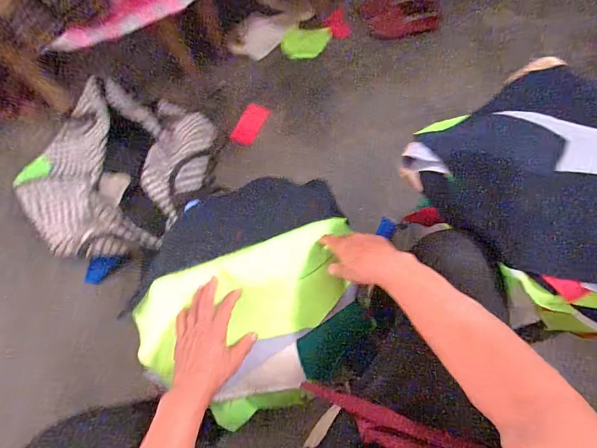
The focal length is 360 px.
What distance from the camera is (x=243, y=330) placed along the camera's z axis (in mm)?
535

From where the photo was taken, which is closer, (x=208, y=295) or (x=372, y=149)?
(x=208, y=295)

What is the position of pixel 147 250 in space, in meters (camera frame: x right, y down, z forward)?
(-0.354, 0.062, 0.890)

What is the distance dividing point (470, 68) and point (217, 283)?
1057 millimetres

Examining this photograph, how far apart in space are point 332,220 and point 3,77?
99.4 cm

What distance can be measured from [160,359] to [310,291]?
24.8 cm

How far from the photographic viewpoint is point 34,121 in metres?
1.135

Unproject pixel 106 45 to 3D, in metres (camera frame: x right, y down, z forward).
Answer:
(-0.466, -0.438, 0.930)

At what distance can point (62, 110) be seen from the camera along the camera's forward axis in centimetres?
100.4

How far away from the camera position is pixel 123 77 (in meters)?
0.994

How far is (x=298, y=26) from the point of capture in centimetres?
110.3

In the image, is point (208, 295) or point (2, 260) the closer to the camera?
point (208, 295)

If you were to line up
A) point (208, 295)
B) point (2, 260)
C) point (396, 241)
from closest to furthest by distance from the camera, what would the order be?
1. point (208, 295)
2. point (396, 241)
3. point (2, 260)

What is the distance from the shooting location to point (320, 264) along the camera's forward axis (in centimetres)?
57.3

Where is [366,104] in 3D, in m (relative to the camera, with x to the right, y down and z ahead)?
(0.229, -0.396, 1.178)

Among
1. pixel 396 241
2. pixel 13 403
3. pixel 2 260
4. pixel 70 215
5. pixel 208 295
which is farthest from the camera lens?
pixel 2 260

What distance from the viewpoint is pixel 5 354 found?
115.3cm

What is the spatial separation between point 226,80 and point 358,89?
42.1 centimetres

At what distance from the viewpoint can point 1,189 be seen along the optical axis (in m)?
1.175

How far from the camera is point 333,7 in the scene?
1.118 m

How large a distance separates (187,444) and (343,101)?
41.09 inches

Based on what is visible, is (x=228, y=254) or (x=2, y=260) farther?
(x=2, y=260)

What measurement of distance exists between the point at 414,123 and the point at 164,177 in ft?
2.520
